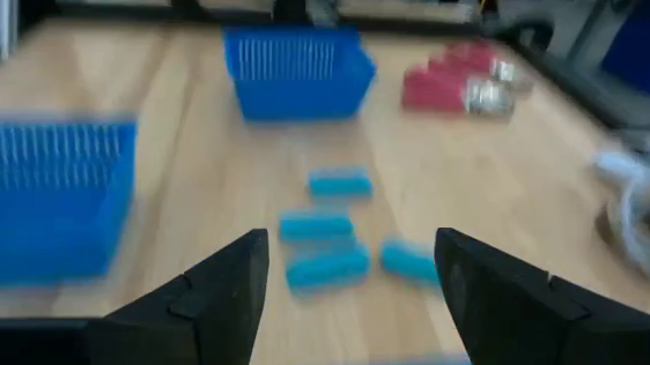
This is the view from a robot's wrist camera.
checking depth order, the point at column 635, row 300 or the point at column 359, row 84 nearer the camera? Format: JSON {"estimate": "point at column 635, row 300"}
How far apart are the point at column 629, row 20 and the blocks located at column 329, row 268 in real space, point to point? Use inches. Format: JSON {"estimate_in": 135}
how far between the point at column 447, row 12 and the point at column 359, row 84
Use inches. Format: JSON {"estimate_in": 16}
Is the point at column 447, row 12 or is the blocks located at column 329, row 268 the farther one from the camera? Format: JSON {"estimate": "point at column 447, row 12"}
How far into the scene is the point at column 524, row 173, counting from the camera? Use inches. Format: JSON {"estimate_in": 15}
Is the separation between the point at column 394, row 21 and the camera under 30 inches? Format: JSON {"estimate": true}
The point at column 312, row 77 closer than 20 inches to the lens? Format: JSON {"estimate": true}
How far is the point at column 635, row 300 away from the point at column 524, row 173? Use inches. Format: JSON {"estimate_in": 5}
